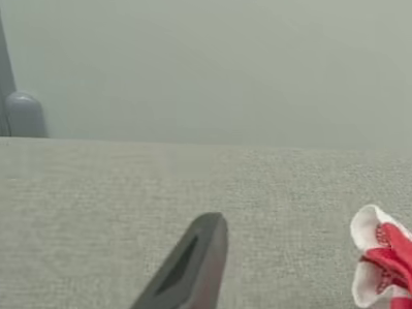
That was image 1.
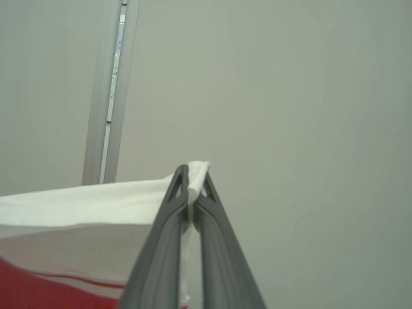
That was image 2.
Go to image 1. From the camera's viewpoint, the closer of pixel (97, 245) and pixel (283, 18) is pixel (97, 245).
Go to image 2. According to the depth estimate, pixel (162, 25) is 51 centimetres from the camera.
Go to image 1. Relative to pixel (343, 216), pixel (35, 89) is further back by 39 centimetres.
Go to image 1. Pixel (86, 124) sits 70 centimetres from the camera.
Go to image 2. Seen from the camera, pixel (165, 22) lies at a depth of 51 centimetres.
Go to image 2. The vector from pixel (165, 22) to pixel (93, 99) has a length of 26 centimetres.
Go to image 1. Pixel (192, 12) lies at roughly 61 centimetres from the camera.
